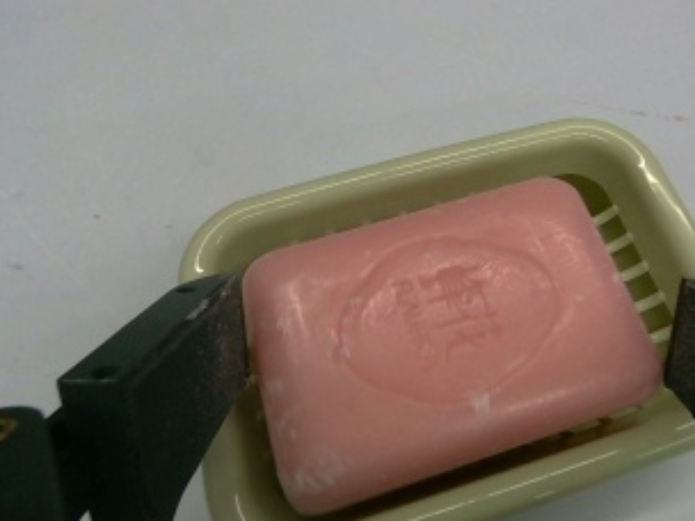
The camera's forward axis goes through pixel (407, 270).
Prompt: Hey, could you tell me where the pink soap bar sits relative to the gripper camera? Give me x, y, z in inches, with the axes defined as x right, y up, z backward.
Response: [0.3, -0.5, -3.7]

